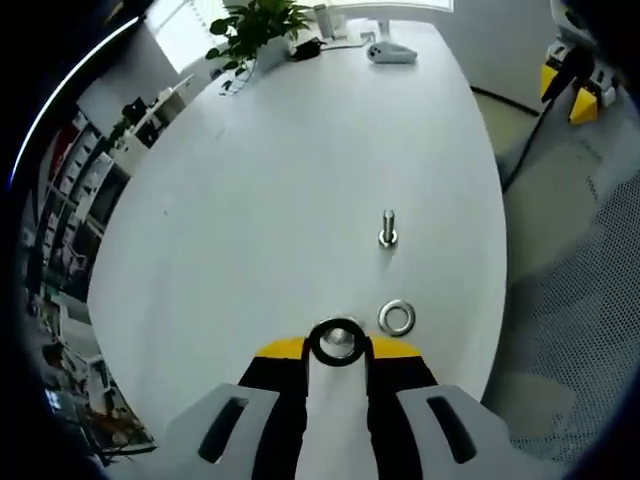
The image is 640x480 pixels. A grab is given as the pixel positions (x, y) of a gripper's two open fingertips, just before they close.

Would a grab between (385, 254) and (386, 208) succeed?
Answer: Yes

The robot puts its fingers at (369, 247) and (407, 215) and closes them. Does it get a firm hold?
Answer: Yes

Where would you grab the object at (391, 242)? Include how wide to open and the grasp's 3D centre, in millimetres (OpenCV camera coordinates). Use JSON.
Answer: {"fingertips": [[370, 236], [404, 221]], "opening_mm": 38, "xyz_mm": [52, -15, 200]}

